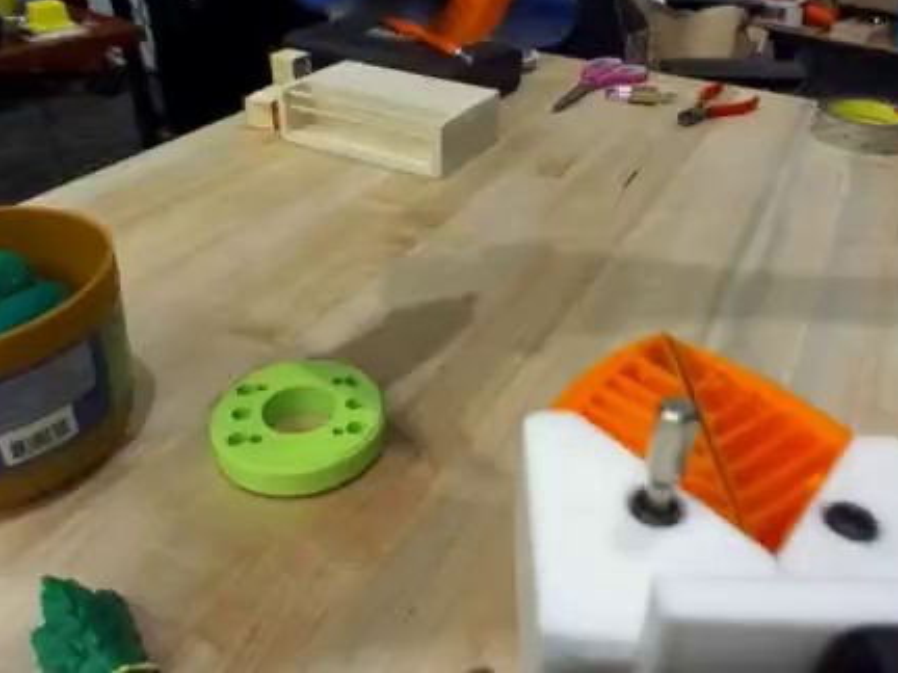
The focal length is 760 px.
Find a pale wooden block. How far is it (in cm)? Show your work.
Pixel: (383, 117)
Edges: (280, 97), (496, 140)
Size in pixels = sqrt((496 - 280)^2 + (140 - 97)^2) = 220 px
True size: about 21.4 cm
Depth = focal length * true size / size in pixels = 760 * 21.4 / 220 = 73.9 cm
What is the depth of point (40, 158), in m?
2.64
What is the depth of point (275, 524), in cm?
35.5
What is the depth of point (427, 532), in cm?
35.3
